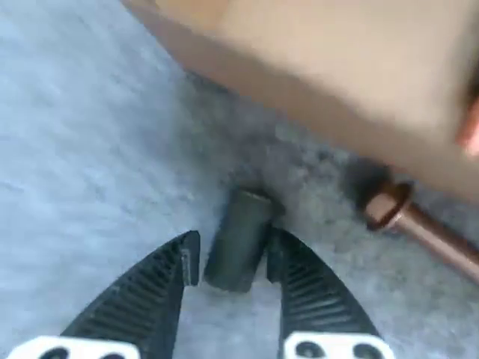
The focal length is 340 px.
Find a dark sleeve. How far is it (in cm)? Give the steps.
Location: (241, 221)
Edge pixels: (222, 290), (258, 193)
Size in pixels = √((258 − 222)² + (290 − 193)²) = 103 px
Actual size ≈ 3.8 cm
Distance = focal length × actual size ÷ size in pixels = 340 × 3.8 ÷ 103 = 12.5 cm
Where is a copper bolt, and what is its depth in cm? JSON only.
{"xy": [407, 218], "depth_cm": 11.8}
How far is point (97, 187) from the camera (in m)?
0.146
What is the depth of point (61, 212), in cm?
14.9
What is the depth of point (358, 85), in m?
0.129
